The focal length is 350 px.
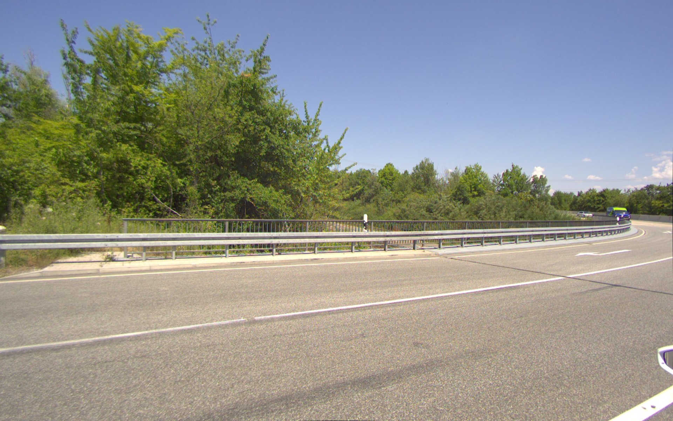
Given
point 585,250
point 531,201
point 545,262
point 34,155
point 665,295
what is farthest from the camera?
point 531,201

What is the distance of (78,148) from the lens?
545 inches

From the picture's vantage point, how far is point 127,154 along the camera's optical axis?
42.0 ft

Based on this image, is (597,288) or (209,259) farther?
(209,259)

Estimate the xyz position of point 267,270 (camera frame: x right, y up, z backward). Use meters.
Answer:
(-1.71, -1.31, -8.25)

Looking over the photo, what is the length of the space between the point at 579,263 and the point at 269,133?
12293 millimetres

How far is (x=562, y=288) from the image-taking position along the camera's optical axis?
706 cm

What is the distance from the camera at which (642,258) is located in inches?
481

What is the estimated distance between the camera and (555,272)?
29.5 feet

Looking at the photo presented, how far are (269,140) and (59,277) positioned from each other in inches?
378

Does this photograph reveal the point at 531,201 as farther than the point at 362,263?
Yes

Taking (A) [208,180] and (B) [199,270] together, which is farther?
(A) [208,180]

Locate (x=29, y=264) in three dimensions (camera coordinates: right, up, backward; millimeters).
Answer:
(-6735, -1076, -7510)

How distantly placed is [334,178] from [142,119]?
940cm

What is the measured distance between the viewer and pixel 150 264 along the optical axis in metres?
8.15

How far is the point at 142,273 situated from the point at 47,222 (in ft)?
10.5

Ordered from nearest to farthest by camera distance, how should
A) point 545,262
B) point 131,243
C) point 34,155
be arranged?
point 131,243 < point 545,262 < point 34,155

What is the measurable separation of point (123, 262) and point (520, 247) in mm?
14534

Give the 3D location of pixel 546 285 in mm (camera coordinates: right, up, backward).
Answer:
(4439, -1494, -7387)

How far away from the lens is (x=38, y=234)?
7598 millimetres

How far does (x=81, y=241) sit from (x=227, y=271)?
11.3 feet

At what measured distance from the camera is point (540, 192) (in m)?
66.2

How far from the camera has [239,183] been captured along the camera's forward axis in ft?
49.0
